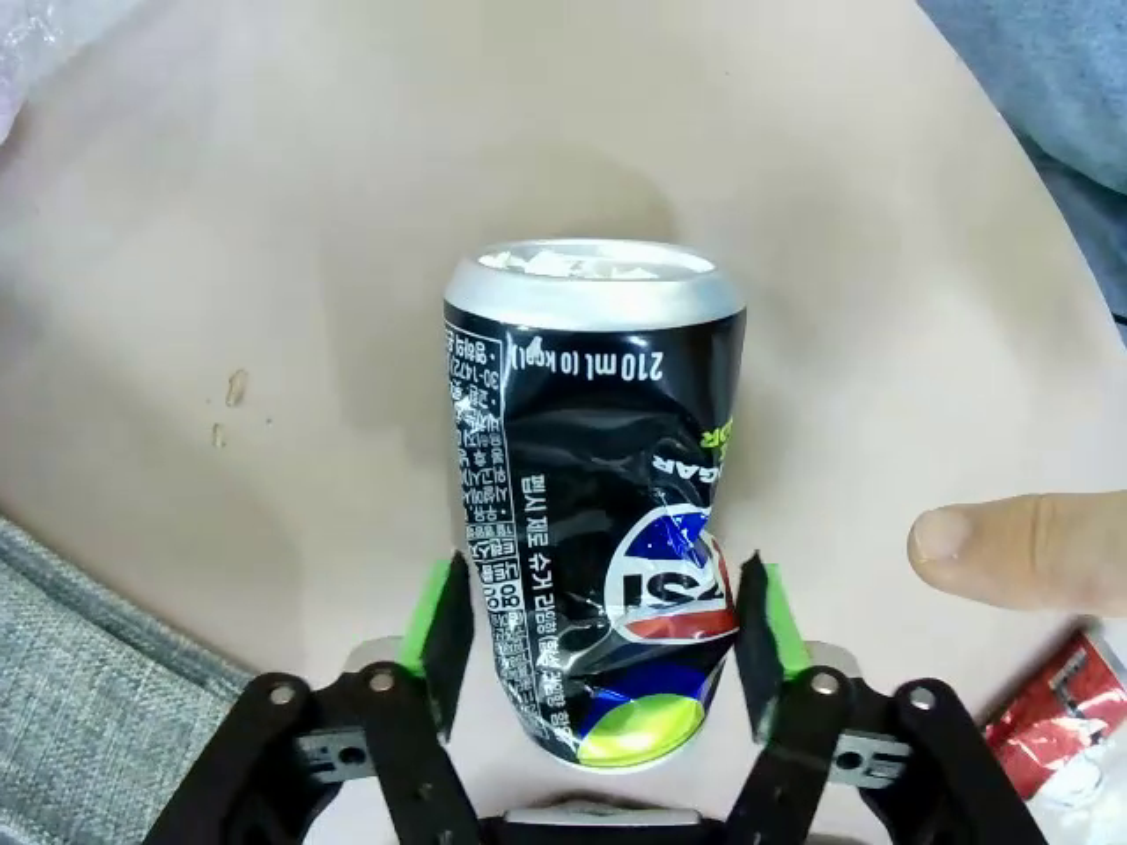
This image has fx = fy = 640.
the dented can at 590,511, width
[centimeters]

roughly 4.5 centimeters

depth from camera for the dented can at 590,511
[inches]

roughly 4.3 inches

